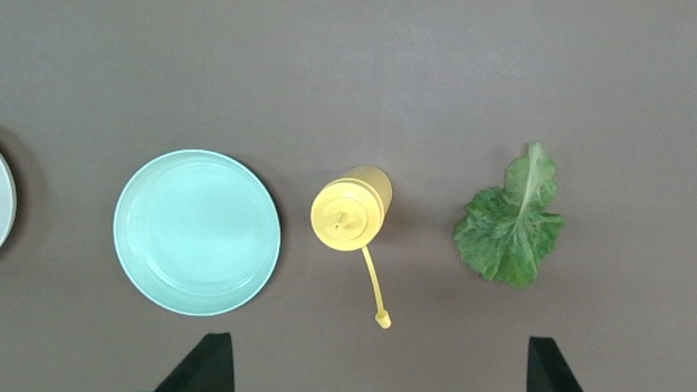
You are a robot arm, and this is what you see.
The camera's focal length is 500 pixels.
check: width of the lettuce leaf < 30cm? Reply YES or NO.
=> YES
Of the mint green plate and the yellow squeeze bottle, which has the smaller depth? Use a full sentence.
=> Of the mint green plate and the yellow squeeze bottle, the lower depth value goes to the yellow squeeze bottle.
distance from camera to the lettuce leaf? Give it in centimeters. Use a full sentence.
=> The estimated depth of the lettuce leaf from the camera is 58.1cm.
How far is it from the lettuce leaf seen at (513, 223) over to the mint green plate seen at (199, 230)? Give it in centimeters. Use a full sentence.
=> From the lettuce leaf to the mint green plate it is 37.4cm.
